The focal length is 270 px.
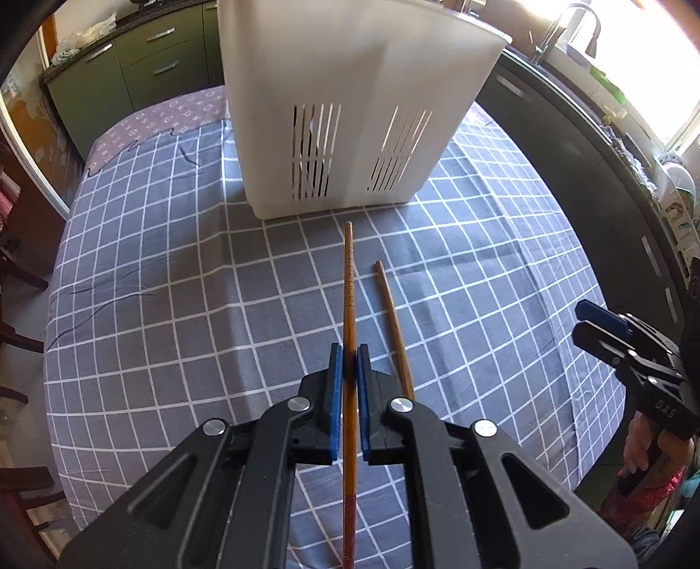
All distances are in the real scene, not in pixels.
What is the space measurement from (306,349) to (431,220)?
0.14 metres

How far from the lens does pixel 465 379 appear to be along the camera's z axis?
0.17 m

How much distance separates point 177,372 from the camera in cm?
13.9

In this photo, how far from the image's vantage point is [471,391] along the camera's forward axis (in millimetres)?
165

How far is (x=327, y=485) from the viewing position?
12.9cm

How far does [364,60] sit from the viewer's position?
0.09m

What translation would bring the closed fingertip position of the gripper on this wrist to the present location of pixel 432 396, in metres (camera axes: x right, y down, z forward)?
(0.056, 0.037, 0.030)

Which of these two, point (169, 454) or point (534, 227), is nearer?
point (169, 454)

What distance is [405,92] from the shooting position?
0.355ft

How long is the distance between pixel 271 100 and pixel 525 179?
0.33 metres

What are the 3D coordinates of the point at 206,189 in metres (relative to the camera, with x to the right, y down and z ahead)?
(-0.118, -0.081, 0.192)

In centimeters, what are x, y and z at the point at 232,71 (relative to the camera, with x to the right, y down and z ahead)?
(-4.8, -9.0, 7.8)

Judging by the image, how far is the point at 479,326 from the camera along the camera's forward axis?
7.29 inches

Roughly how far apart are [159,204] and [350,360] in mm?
202

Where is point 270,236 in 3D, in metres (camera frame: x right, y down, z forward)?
(-0.055, -0.036, 0.185)

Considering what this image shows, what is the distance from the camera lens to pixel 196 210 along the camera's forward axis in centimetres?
18.4

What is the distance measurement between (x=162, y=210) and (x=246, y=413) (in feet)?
0.57

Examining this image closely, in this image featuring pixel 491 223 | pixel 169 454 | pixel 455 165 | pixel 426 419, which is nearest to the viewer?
pixel 169 454

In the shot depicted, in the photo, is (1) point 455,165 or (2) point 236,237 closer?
(2) point 236,237

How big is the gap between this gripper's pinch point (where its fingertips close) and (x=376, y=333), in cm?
4.5

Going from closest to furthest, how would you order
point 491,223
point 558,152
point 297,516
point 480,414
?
point 297,516
point 480,414
point 491,223
point 558,152

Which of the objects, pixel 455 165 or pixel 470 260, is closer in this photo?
pixel 470 260

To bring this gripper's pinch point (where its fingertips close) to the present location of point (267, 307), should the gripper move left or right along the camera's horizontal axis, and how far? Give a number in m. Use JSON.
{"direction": "left", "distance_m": 0.051}

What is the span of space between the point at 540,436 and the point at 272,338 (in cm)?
22.9

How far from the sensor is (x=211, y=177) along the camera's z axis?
19.7 centimetres

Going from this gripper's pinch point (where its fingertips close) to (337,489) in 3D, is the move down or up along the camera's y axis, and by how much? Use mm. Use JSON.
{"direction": "down", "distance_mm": 87}

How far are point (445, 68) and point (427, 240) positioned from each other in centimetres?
13.3
